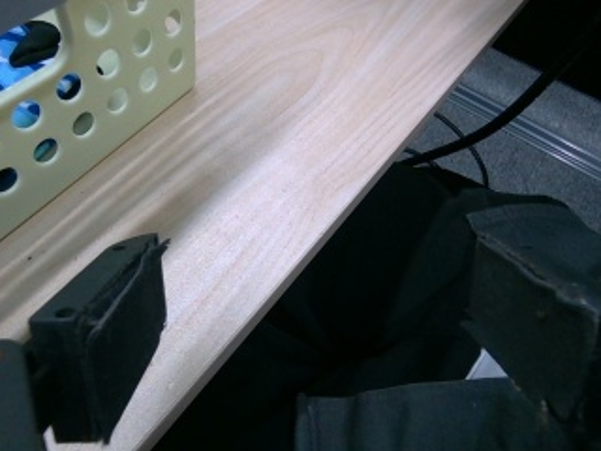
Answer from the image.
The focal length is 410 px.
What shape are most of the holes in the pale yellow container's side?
Round
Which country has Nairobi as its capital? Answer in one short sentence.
Nairobi is the capital of Kenya.
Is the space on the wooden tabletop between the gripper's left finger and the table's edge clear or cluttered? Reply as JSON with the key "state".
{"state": "clear"}
Which is closer to where the photo was taken from, the basket wall at pixel [29, 121] or the spot at [384, 55]?
The basket wall at pixel [29, 121].
What is the depth value of the spot at [230, 286]?
13.5 centimeters.
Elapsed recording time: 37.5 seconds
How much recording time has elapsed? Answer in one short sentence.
The elapsed recording time is 37.5 seconds.
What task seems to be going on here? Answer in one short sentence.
The gripper is open over the edge of a table with nothing held, so the exact task isn't clear.
